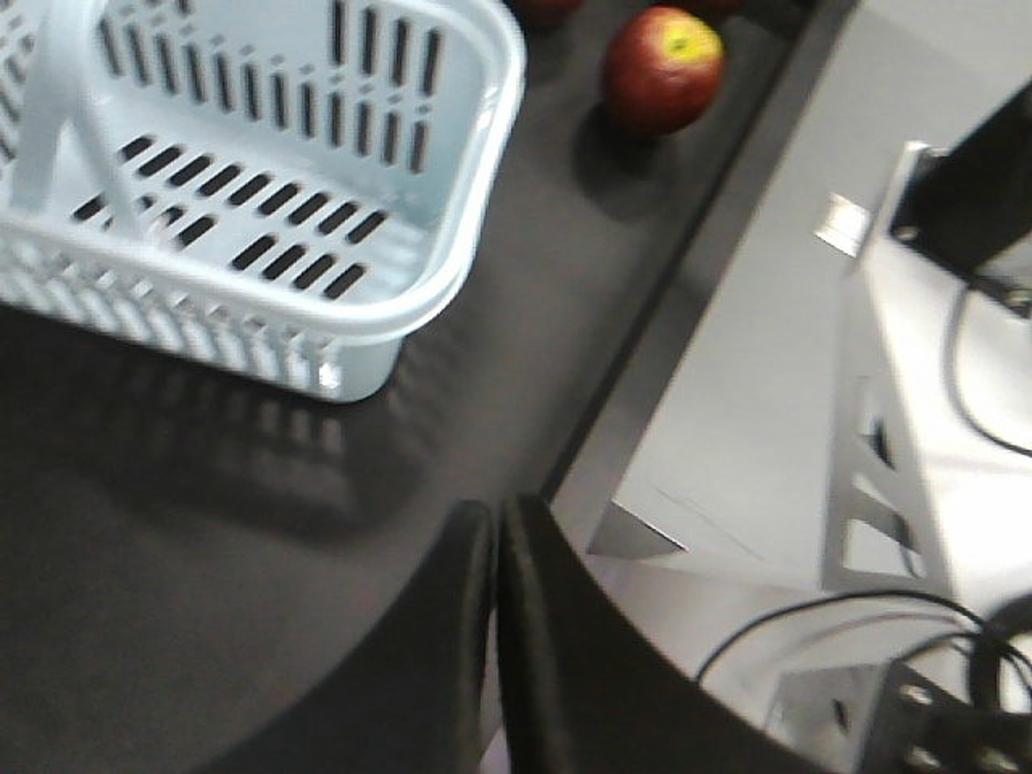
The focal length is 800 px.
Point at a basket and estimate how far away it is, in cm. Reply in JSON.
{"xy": [245, 184], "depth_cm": 43.2}
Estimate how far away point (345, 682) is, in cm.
7.2
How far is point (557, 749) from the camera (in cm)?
6.1
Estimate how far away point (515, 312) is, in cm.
43.4
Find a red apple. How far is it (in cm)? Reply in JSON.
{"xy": [665, 60], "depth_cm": 44.7}
